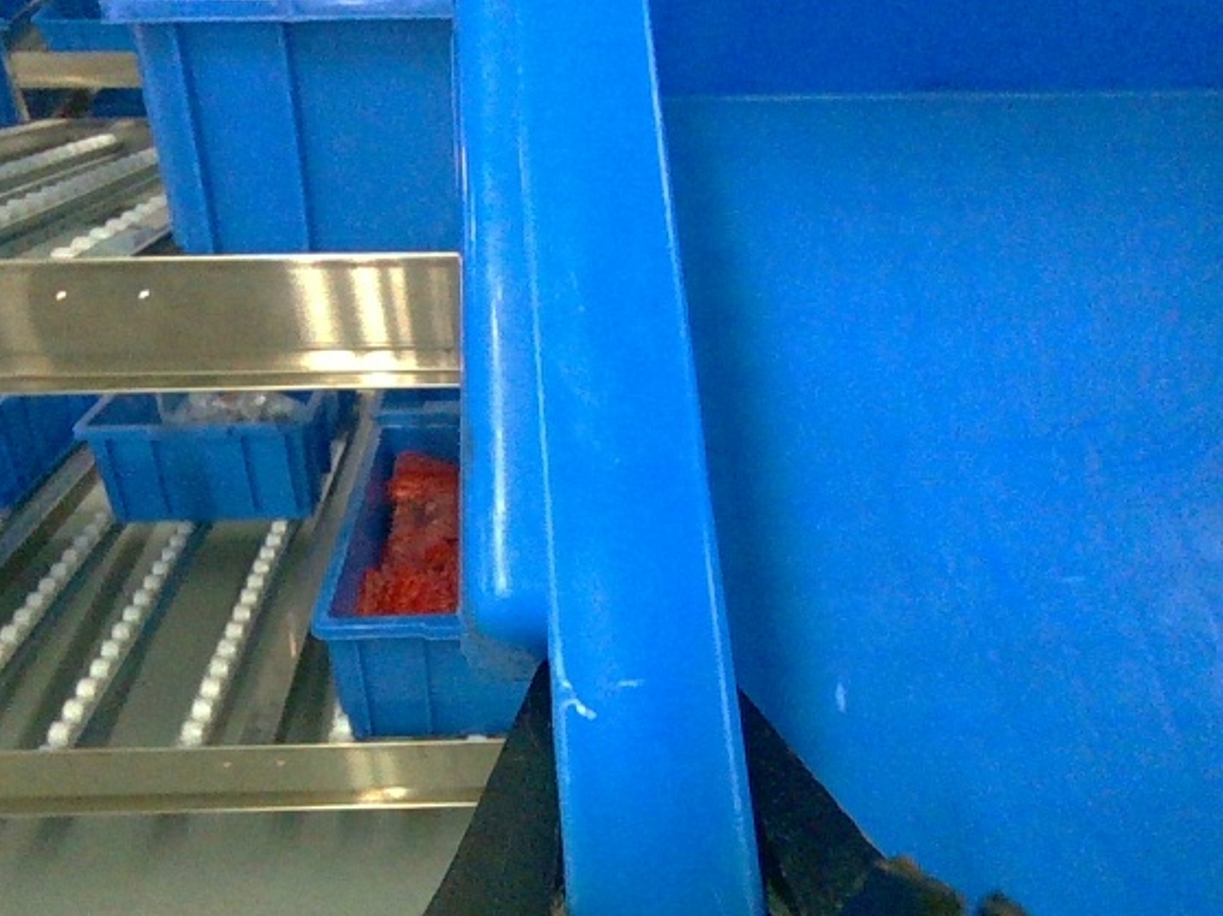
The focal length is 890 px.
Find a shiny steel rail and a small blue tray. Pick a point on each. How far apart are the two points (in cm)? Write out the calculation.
Shiny steel rail: pixel (128, 318), depth ≈ 62.9 cm
Small blue tray: pixel (207, 456), depth ≈ 134.7 cm
Offset in the image plane ≈ 22.8 cm
Depth offset = 134.7 − 62.9 = 71.8 cm
Total distance = √(offset in the image plane² + depth offset²) = √(22.8² + 71.8²) = 75.3 cm
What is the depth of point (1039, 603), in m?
0.235
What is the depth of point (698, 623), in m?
0.072
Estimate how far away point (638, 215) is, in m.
0.086
